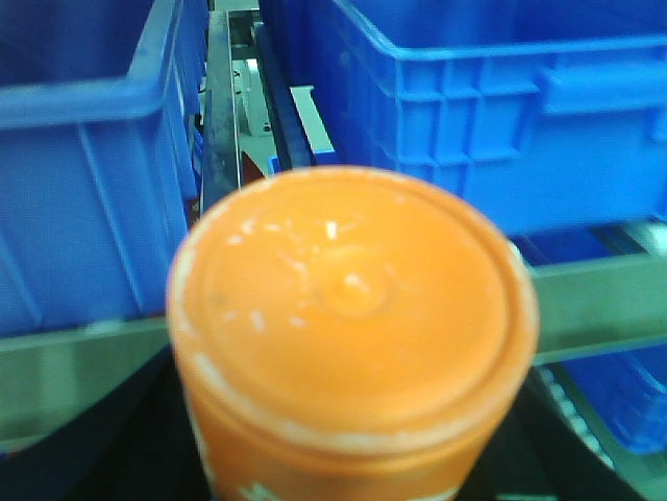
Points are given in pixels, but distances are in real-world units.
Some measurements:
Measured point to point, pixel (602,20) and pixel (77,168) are 0.602 m apart.
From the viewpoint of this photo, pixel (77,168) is 0.289 m away.
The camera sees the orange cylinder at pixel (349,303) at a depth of 0.079 m.
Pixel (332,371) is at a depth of 0.071 m.
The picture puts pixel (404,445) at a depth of 0.067 m.
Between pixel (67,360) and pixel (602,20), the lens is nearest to pixel (67,360).
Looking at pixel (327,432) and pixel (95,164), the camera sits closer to pixel (327,432).
